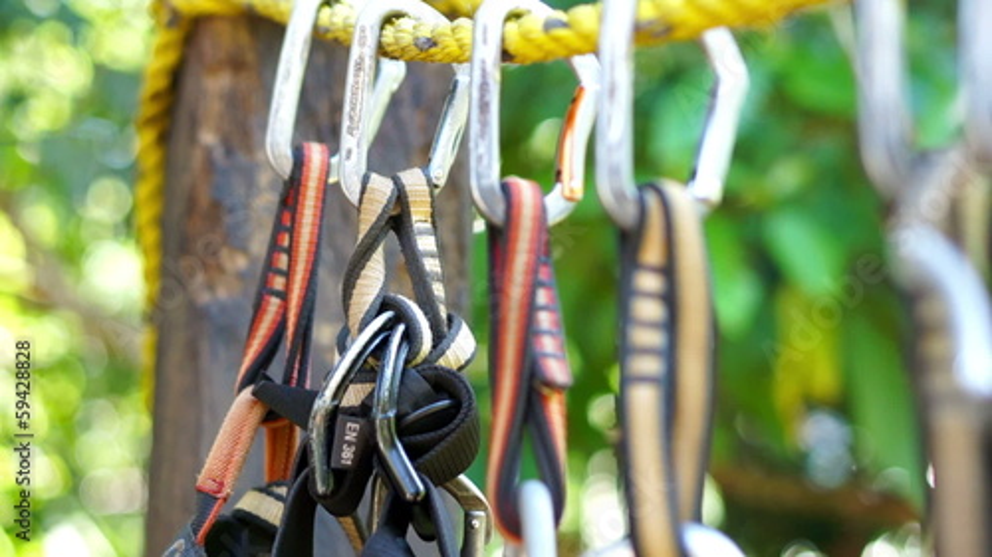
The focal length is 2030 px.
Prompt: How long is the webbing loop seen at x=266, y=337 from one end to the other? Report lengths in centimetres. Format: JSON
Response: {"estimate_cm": 25.0}

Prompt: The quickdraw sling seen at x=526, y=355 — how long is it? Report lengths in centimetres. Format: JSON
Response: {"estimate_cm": 18.1}

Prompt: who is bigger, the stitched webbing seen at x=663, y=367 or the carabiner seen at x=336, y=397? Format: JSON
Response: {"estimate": "stitched webbing"}

